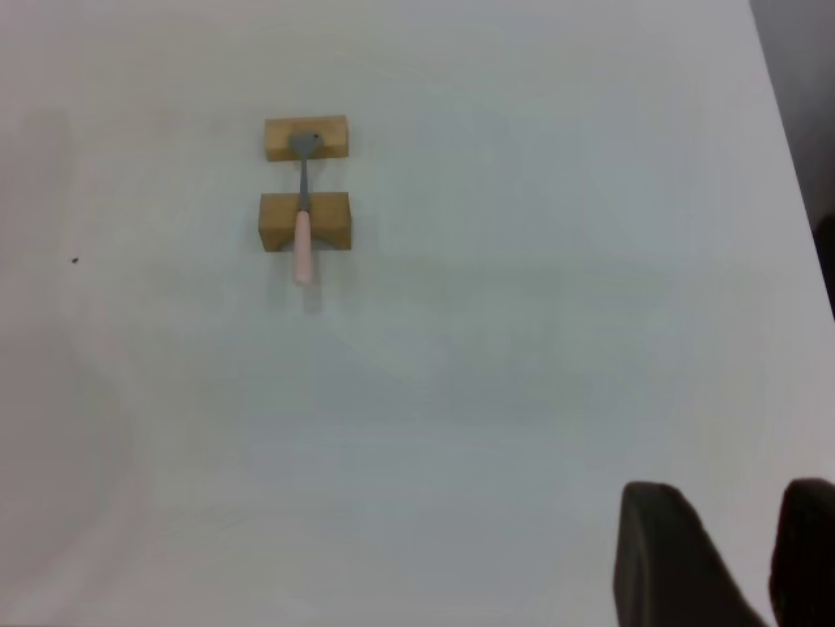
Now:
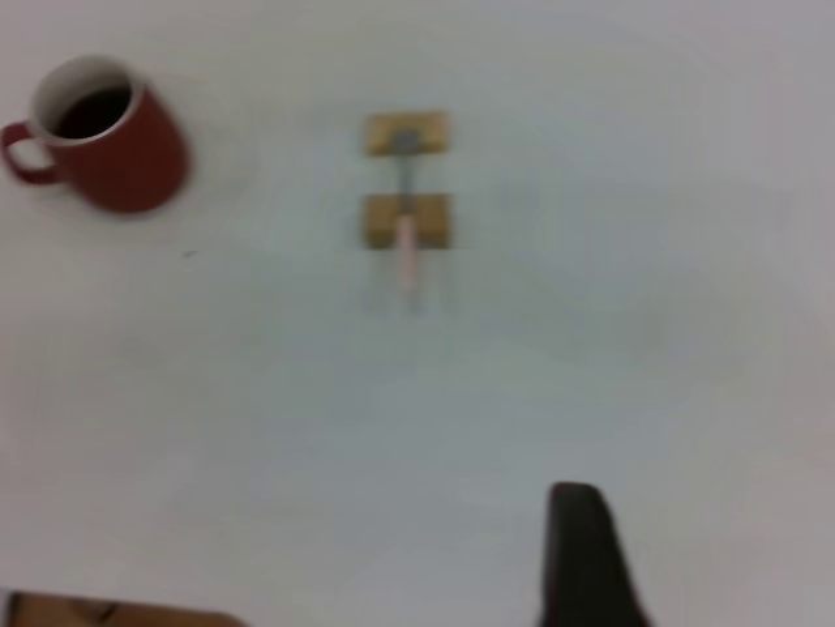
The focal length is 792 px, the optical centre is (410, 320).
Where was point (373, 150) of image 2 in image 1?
[271, 154]
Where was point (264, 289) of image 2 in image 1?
[154, 292]
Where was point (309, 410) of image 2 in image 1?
[202, 414]
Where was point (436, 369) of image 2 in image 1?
[337, 367]
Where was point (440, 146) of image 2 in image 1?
[341, 151]
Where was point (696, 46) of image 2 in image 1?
[586, 60]
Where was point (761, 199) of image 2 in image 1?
[653, 198]
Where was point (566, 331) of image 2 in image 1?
[470, 326]
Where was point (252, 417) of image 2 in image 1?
[139, 423]
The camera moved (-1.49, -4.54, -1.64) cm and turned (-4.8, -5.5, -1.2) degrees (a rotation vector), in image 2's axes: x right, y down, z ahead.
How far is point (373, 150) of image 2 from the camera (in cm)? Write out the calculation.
Match in image 1: (271, 154)
Lens distortion: small
With the camera's turn undone = (271, 154) rotated by (4.8, 5.5, 1.2) degrees = (350, 84)
Disparity in y = 84 - 150 = -66 px
Pixels from centre = 84 - 320 = -236 px
Depth = (focal length · move down - pixels from centre · move ahead) / disparity = (792 · (-4.54) - (-236) · (-1.64)) / (-66) = (-3595.68 - 387.04) / (-66) = -3982.72 / (-66) = 60.3 cm
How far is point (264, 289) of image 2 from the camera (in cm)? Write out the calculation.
Match in image 1: (154, 292)
Lens distortion: small
With the camera's turn undone = (154, 292) rotated by (4.8, 5.5, 1.2) degrees = (236, 222)
Disparity in y = 222 - 289 = -67 px
Pixels from centre = 222 - 320 = -98 px
Depth = (focal length · move down - pixels from centre · move ahead) / disparity = (792 · (-4.54) - (-98) · (-1.64)) / (-67) = (-3595.68 - 160.72) / (-67) = -3756.4 / (-67) = 56.1 cm
